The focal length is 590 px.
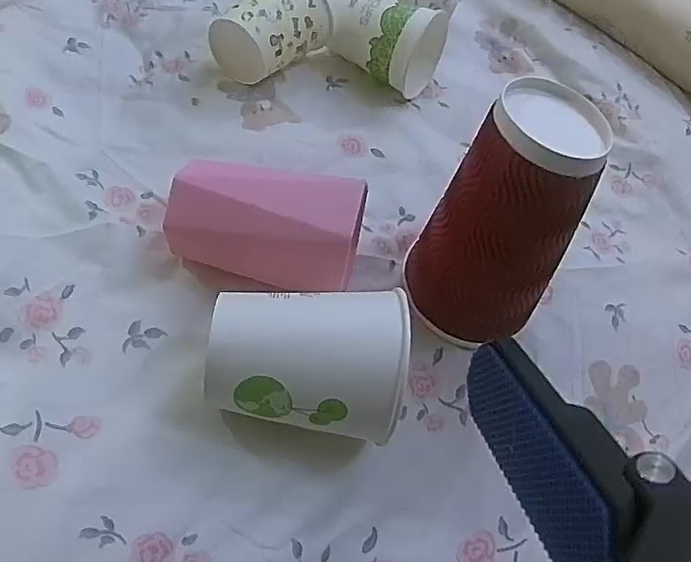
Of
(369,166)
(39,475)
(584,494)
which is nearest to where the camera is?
(584,494)

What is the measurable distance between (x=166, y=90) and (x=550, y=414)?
36.5cm

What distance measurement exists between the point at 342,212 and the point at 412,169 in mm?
130

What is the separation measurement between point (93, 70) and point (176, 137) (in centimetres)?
8.7

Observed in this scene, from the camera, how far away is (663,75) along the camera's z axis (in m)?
0.521

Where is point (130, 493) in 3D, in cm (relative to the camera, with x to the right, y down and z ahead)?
(-8.8, 9.6, 23.7)

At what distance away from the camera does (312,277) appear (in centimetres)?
28.8

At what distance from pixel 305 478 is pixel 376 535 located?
44 millimetres

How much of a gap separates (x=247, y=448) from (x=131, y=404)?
58 mm

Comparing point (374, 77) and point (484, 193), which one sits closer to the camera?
point (484, 193)

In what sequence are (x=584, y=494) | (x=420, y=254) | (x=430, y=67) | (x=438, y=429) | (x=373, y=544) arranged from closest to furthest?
(x=584, y=494) < (x=373, y=544) < (x=438, y=429) < (x=420, y=254) < (x=430, y=67)

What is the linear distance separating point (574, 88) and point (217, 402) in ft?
1.358

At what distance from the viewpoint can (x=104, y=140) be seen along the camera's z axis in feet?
1.131

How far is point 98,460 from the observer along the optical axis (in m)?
0.240

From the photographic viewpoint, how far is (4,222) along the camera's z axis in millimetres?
284

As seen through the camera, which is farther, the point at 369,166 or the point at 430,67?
the point at 430,67

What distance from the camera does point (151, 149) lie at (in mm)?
352

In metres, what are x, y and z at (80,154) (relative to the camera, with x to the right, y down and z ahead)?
(-0.161, -0.075, 0.331)

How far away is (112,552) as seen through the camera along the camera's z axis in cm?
21.9

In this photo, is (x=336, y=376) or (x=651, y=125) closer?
(x=336, y=376)

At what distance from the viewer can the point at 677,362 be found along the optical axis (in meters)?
0.351

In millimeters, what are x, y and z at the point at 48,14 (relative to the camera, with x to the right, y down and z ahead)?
(-224, -202, 381)

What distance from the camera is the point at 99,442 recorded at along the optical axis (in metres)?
0.245
